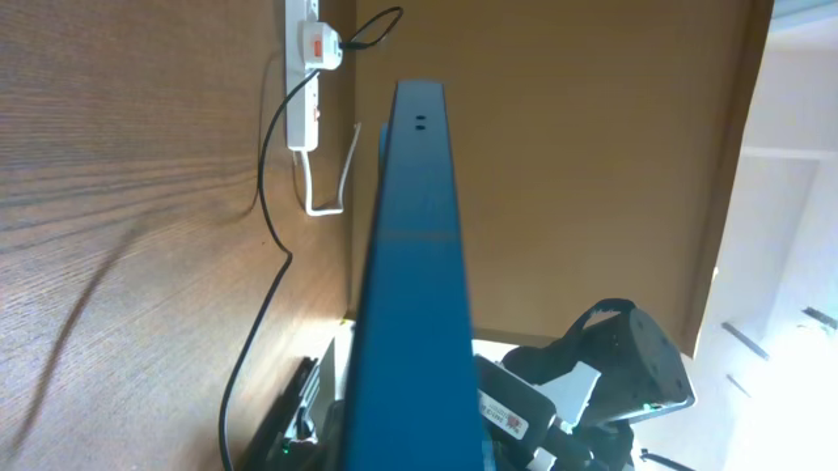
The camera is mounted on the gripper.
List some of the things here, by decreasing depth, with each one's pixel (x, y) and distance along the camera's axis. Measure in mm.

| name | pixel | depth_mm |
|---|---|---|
| brown cardboard panel | [595, 145] | 880 |
| white power strip | [303, 113] | 529 |
| white power plug | [321, 45] | 493 |

